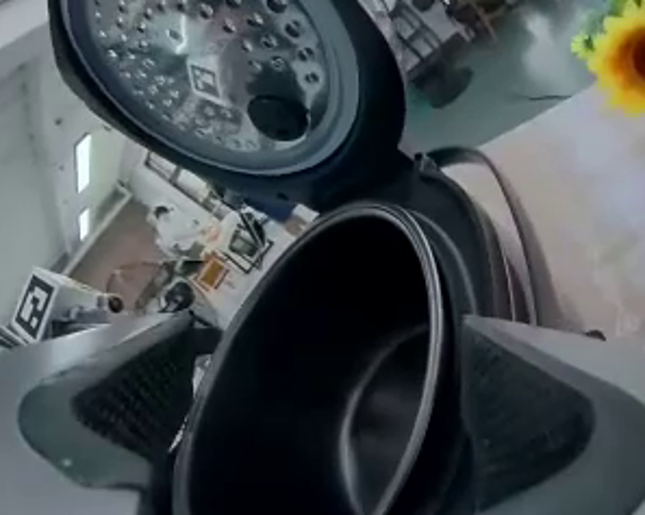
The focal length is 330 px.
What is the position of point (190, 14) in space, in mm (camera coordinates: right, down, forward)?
(-84, -143, 155)

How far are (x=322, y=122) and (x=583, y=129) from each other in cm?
30.7

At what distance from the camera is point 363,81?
16.2 cm

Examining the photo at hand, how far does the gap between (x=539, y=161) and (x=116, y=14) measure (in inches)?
17.26

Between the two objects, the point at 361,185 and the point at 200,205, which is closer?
the point at 361,185

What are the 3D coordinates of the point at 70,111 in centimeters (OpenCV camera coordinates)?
(-255.9, -129.3, 259.0)

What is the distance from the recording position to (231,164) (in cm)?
28.8

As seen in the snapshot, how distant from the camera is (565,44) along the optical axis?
1274 millimetres

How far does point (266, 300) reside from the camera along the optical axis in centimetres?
30.4

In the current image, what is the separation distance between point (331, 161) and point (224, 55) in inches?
4.21

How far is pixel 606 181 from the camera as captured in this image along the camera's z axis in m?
0.245

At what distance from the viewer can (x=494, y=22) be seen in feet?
6.281

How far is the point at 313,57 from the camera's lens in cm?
16.4

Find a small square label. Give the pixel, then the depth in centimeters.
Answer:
(205, 77), 20.5 centimeters

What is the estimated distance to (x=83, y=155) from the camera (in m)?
2.827

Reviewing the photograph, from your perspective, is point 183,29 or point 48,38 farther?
point 48,38

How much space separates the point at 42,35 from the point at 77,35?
2044mm

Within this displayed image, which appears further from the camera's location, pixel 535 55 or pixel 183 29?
pixel 535 55
